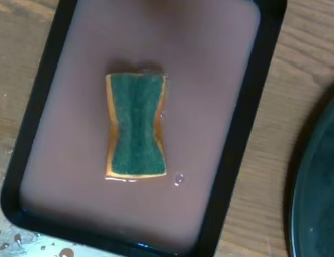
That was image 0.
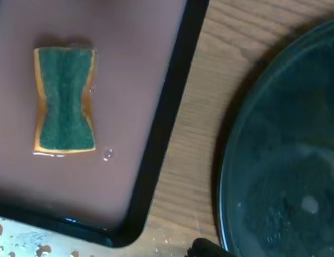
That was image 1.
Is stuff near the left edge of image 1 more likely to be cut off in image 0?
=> No.
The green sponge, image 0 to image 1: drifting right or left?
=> Left.
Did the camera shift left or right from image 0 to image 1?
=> Right.
